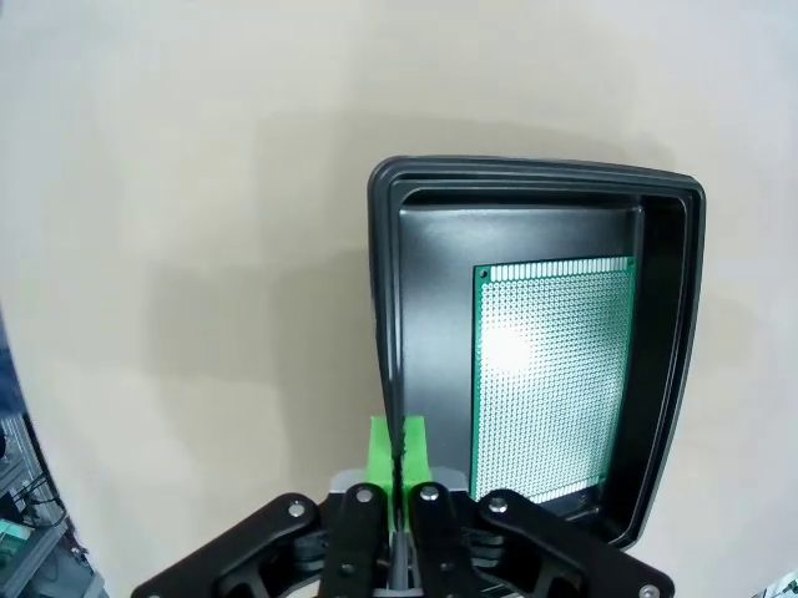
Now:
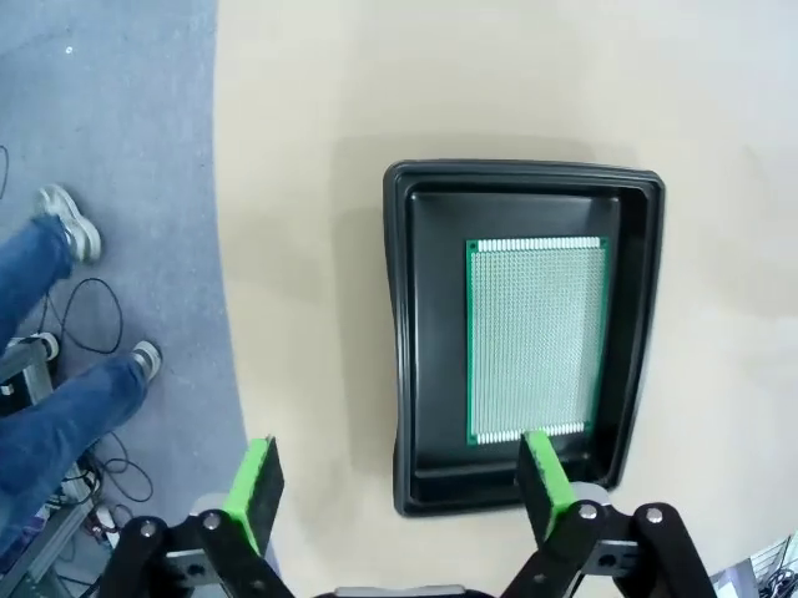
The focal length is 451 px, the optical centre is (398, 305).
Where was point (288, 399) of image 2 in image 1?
[80, 466]
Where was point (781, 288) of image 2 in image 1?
[714, 330]
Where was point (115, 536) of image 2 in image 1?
[92, 557]
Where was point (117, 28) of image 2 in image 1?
hidden
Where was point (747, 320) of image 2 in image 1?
hidden
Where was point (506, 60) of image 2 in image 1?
[236, 71]
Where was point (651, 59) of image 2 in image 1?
[462, 26]
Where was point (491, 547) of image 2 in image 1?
out of view
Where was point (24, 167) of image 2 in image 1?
out of view
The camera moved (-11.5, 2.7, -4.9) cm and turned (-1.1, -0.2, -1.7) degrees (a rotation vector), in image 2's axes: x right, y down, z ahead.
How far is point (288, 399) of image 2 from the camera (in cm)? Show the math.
In image 1: (80, 466)
Lens distortion: too large to triangulate
Depth by eye ≈ 24.2 cm
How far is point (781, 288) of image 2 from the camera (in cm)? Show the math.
In image 1: (714, 330)
Lens distortion: too large to triangulate
Depth by eye ≈ 24.6 cm
